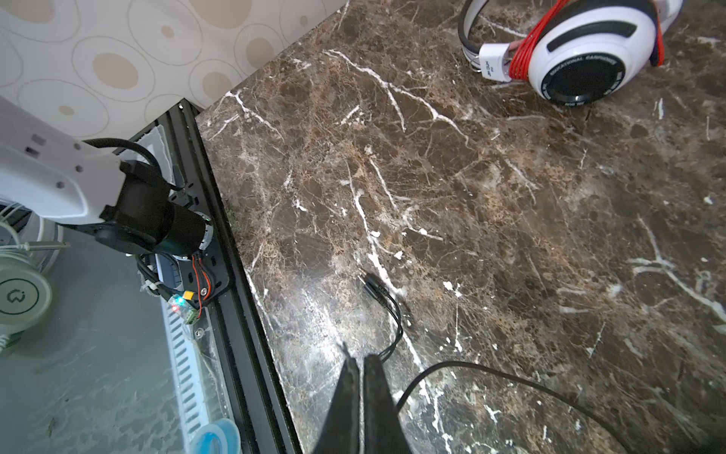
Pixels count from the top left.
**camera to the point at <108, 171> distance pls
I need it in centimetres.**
roughly 26.2 centimetres

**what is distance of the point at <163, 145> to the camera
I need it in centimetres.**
roughly 48.4 centimetres

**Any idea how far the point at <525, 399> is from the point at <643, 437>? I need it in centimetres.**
roughly 8.3 centimetres

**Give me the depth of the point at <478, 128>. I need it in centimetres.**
roughly 32.7 centimetres

